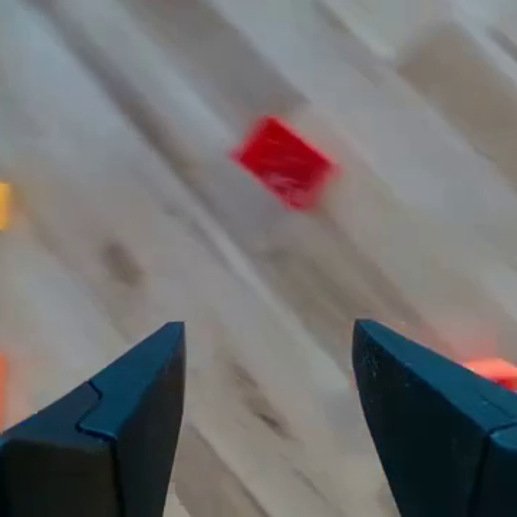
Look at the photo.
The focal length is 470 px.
(1) Quick one: depth of the small red block? Reply in plain English.
Solution: The range from the camera to the small red block is 9.9in.
(2) The gripper needs to line up with the small red block; what side-to-side move does that take? Reply in plain English.
Solution: The left/right gap between the gripper fingers and the small red block measures 0.8in right.
(3) In the tool frame, what's the up-or-down component of the offset to the small red block from the tool axis? Reply in plain English.
Solution: Viewed through the wrist-mounted camera, the small red block is displaced vertically from the gripper's boresight by 0.7in up.
